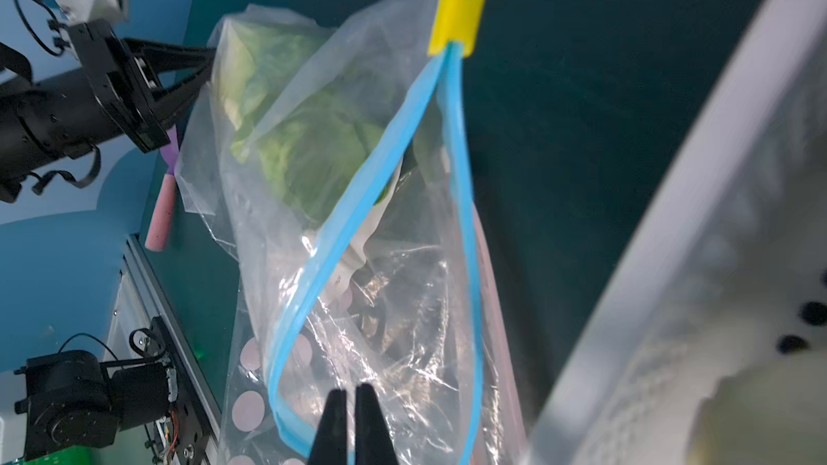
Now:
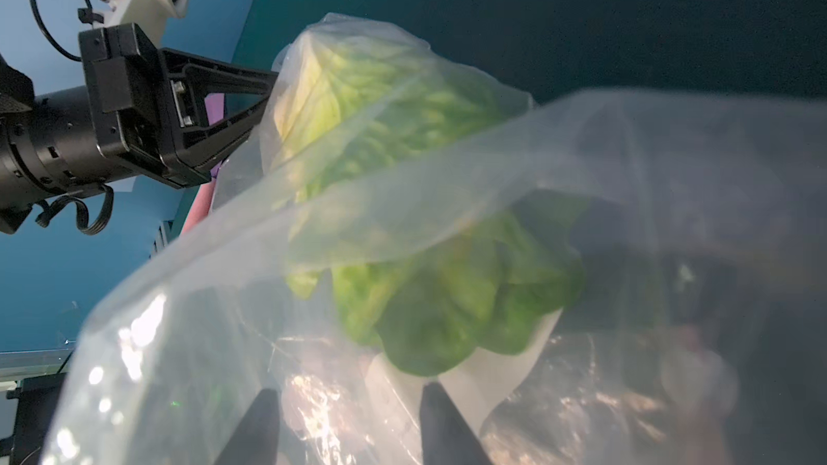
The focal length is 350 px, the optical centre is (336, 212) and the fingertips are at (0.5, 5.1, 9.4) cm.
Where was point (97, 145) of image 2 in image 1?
[94, 100]
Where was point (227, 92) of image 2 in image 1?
[175, 68]
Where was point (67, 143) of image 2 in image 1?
[63, 110]
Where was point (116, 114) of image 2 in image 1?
[105, 75]
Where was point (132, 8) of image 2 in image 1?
[93, 12]
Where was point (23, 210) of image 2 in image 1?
[19, 182]
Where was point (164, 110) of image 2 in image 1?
[133, 77]
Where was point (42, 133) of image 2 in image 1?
[41, 105]
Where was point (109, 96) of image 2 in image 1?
[97, 65]
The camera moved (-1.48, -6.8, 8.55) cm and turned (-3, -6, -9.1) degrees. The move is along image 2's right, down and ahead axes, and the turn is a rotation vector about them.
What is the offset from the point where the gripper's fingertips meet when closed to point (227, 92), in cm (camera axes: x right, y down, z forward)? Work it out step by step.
In image 1: (175, 68)
Lens distortion: small, but non-square pixels can throw off triangulation
Depth by eye ≈ 21.3 cm
Right of the camera ≈ -6.6 cm
Down from the camera ≈ -6.8 cm
Offset = (right, down, depth) - fingertips = (-6.6, -6.8, 21.3) - (0.5, 5.1, 9.4) = (-7.1, -11.9, 11.9) cm
If I closed now, would that point be between the fingertips? no
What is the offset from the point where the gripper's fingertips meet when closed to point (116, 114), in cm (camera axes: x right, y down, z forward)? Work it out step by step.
In image 1: (105, 75)
Lens distortion: small, but non-square pixels can throw off triangulation
Depth by eye ≈ 17.7 cm
Right of the camera ≈ -11.2 cm
Down from the camera ≈ -4.6 cm
Offset = (right, down, depth) - fingertips = (-11.2, -4.6, 17.7) - (0.5, 5.1, 9.4) = (-11.7, -9.7, 8.3) cm
If I closed now, would that point be between the fingertips? no
